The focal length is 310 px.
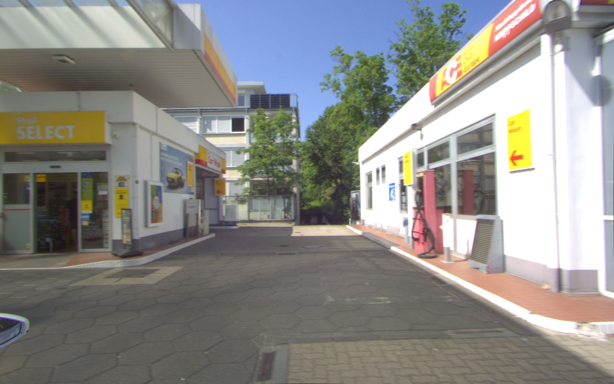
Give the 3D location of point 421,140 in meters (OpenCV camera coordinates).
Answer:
(3.44, -1.67, 9.44)

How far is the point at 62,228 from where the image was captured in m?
9.34

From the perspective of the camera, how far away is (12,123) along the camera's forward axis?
823cm

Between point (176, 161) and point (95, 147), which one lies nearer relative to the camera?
point (95, 147)

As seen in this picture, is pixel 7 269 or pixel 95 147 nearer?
pixel 7 269

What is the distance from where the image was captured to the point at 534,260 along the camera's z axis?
16.3 ft

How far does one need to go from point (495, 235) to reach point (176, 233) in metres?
10.2

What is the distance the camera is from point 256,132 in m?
24.2

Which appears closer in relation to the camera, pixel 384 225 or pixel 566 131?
pixel 566 131

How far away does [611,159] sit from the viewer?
4255 mm

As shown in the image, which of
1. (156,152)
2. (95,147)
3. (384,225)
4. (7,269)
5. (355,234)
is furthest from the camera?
(355,234)

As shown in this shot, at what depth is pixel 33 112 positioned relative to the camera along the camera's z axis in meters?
8.37

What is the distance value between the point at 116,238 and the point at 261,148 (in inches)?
778

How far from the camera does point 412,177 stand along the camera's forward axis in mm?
8543

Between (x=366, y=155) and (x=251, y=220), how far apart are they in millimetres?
11189

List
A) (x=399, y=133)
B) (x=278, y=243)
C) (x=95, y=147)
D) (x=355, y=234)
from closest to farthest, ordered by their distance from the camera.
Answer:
(x=95, y=147), (x=399, y=133), (x=278, y=243), (x=355, y=234)

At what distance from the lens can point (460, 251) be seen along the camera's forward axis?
7.29m

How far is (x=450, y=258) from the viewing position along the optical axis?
6.67 meters

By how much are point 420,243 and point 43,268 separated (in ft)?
29.7

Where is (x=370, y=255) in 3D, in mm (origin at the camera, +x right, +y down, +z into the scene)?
(1749, 1536, 8698)

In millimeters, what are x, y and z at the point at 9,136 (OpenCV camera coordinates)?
(-7789, -1549, 8198)

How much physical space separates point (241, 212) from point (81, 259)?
18782mm

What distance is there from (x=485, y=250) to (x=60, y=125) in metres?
10.4
